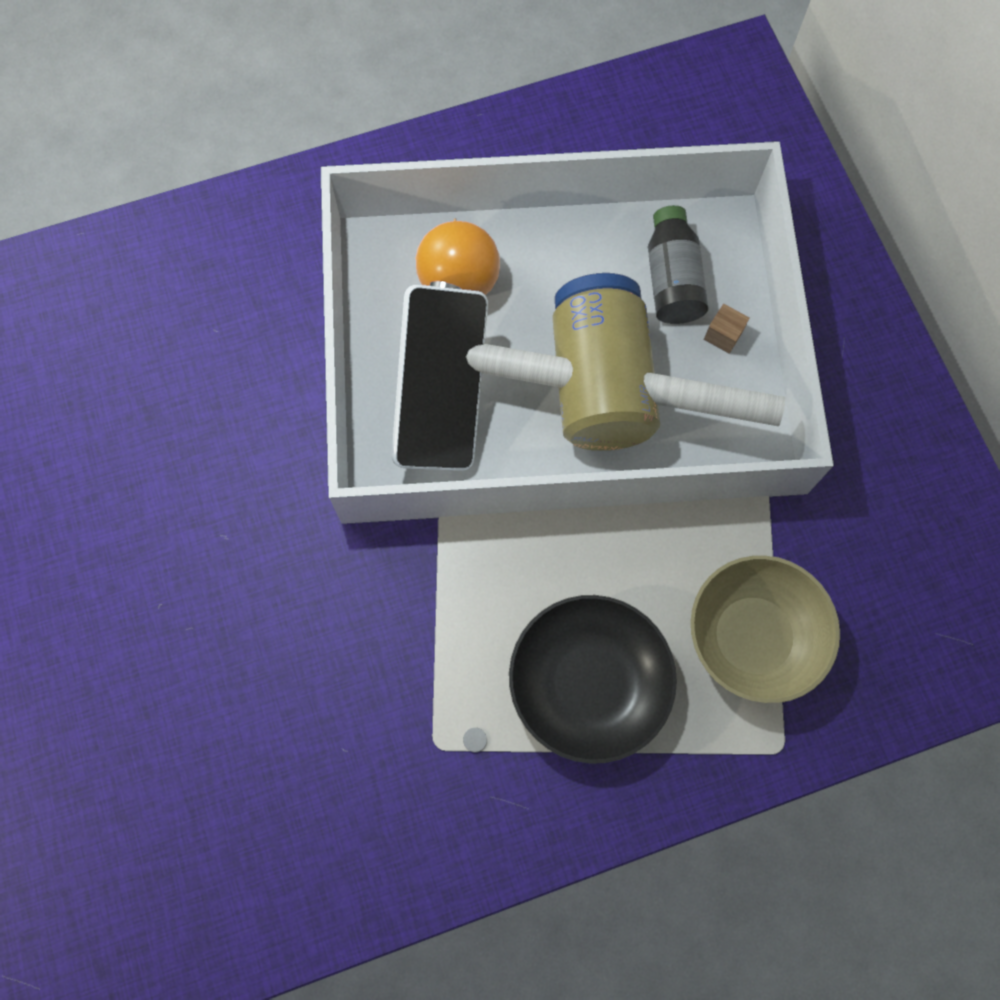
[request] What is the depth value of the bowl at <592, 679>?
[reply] Estimated at 89.4 centimetres.
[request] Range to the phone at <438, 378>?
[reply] It's about 90.7 centimetres away.
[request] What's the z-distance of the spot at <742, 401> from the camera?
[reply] Close to 88.7 centimetres.
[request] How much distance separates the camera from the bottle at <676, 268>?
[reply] Roughly 95.6 centimetres from the viewpoint.
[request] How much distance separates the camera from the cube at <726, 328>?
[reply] About 96.1 centimetres from the camera.
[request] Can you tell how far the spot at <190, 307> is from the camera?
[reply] The camera is 99.6 centimetres from the spot at <190, 307>.
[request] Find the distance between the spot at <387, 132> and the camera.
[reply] Around 105.1 centimetres.
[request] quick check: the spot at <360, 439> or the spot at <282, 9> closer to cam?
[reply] the spot at <360, 439>
